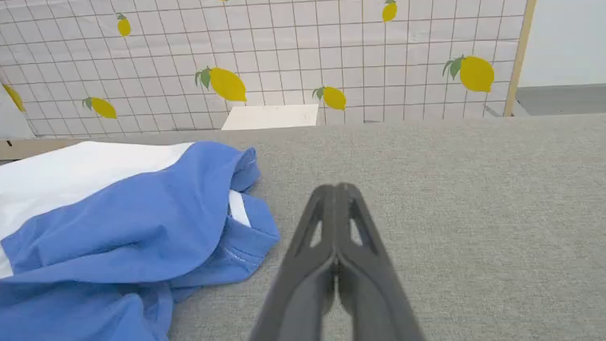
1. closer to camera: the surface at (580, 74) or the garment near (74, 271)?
garment near (74, 271)
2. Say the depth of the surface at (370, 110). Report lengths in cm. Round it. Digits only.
98
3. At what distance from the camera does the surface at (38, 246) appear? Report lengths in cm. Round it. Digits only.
23
